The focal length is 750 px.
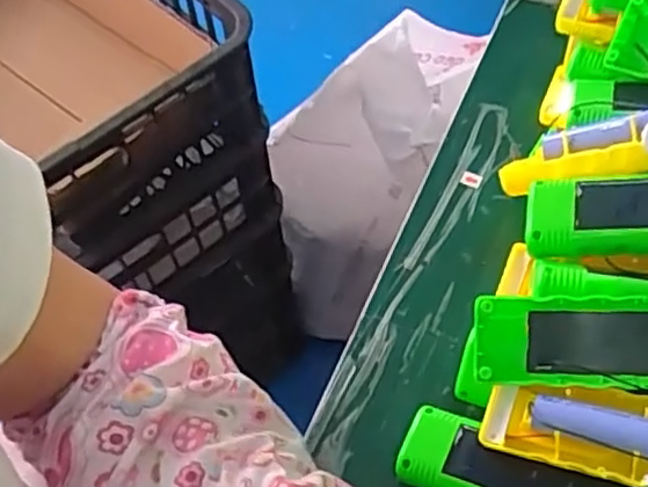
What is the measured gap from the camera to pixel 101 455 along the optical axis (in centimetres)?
32.6

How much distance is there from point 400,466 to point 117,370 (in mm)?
144

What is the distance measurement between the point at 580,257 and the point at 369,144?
1.967 feet

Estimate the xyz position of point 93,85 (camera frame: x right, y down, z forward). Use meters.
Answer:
(-0.261, -0.175, 0.915)

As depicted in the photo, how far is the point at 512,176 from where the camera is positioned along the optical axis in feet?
1.34

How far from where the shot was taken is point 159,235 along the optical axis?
75.9cm

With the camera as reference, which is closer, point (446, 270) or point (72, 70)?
point (446, 270)

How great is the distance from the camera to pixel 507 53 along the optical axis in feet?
1.68

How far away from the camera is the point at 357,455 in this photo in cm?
38.8

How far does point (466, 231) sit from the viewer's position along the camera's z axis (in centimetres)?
45.4

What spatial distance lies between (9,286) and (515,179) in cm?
25.5

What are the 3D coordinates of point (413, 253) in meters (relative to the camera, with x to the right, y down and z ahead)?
(0.054, 0.007, 0.448)

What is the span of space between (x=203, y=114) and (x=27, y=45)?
1.192 feet

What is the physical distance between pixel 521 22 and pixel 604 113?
15.9 centimetres

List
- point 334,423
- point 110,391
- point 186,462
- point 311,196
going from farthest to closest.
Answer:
point 311,196, point 334,423, point 110,391, point 186,462

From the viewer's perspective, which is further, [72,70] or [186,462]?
[72,70]

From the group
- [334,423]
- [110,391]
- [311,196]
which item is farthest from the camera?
[311,196]

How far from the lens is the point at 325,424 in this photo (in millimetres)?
400

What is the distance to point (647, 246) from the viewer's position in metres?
0.35

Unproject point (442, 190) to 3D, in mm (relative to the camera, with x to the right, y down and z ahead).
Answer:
(74, -31, 471)

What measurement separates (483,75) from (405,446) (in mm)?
257

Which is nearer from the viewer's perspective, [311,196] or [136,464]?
[136,464]

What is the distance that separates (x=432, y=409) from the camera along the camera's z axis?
0.37 meters
